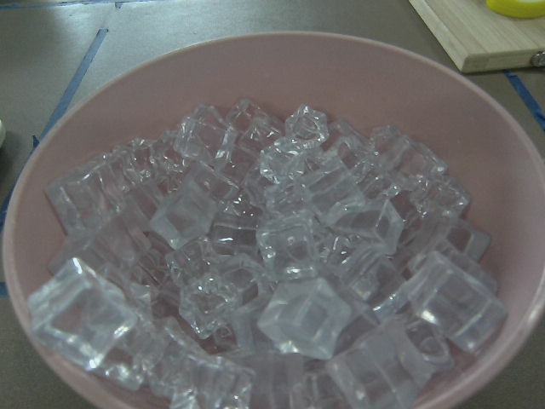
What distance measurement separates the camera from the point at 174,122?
0.717 feet

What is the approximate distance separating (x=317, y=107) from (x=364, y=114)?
0.03m

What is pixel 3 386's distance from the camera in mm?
197

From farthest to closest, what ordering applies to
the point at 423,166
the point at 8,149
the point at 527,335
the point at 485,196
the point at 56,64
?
the point at 56,64
the point at 8,149
the point at 423,166
the point at 485,196
the point at 527,335

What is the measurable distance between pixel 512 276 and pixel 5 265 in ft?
0.58

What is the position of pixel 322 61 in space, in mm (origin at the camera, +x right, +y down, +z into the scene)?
(27, -78, 214)

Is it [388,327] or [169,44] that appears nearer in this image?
[388,327]

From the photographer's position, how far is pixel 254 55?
0.706 ft

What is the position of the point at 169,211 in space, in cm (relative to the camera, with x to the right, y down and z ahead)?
(-4.9, 0.2, 18.6)

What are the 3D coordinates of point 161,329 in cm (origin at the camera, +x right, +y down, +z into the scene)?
(-3.5, 3.9, 12.5)

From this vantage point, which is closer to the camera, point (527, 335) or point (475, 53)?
point (527, 335)

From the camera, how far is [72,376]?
108 mm

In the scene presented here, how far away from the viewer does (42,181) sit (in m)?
0.16

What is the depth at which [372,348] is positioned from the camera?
4.68 inches

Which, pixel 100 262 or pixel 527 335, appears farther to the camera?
pixel 100 262

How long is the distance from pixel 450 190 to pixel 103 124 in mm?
169

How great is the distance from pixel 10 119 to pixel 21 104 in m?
0.02

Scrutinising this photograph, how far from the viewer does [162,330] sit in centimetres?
12.5

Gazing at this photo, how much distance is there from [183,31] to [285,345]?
39.6 centimetres

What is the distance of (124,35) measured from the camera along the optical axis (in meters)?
0.43

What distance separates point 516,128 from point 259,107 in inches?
5.07

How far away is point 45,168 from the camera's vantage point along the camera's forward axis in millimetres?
167

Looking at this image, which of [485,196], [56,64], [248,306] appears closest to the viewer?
[248,306]
